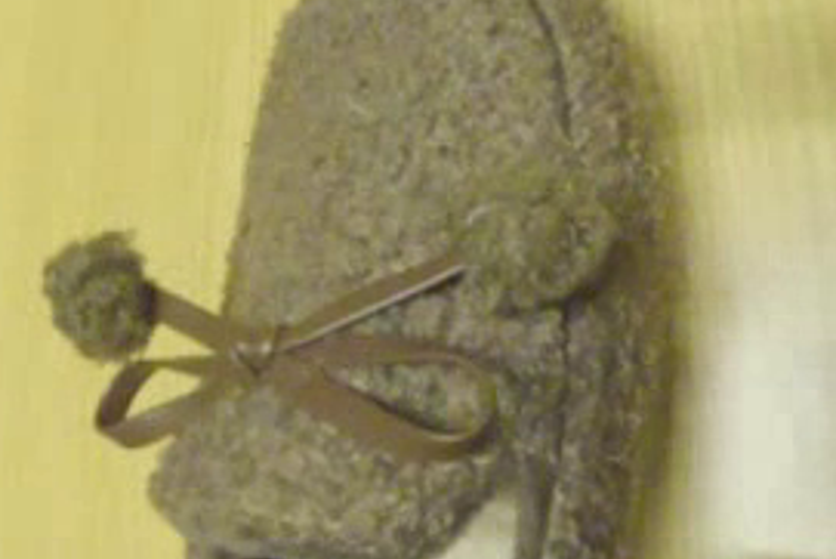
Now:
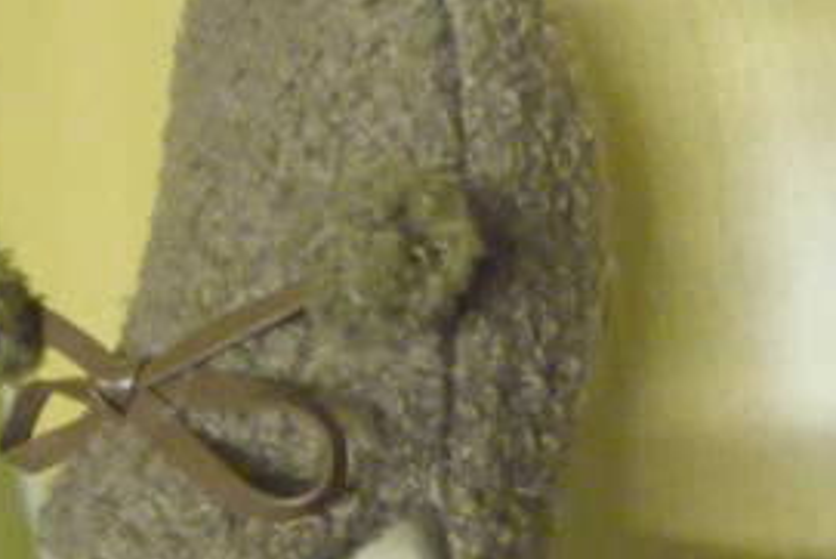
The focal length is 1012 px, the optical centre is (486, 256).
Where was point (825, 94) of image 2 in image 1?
[724, 183]
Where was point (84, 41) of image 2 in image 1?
out of view
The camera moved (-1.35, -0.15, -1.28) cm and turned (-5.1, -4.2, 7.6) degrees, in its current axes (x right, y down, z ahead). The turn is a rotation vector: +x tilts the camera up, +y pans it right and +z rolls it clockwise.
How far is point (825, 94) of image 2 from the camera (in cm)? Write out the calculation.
Same point in image 1: (724, 183)
Lens distortion: too large to triangulate
Estimated depth ≈ 19.7 cm
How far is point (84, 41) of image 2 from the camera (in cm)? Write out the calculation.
Same point in image 1: out of view, so can't triangulate
Estimated depth ≈ 31.0 cm
